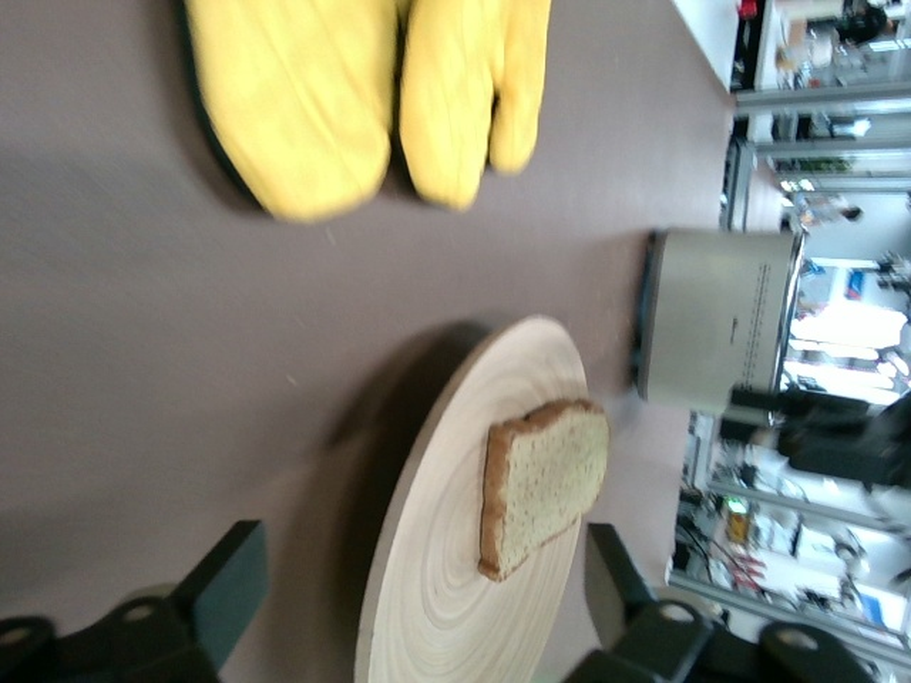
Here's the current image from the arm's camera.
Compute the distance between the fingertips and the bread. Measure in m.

The gap is 0.245 m.

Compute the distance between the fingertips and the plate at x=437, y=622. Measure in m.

The gap is 0.201 m.

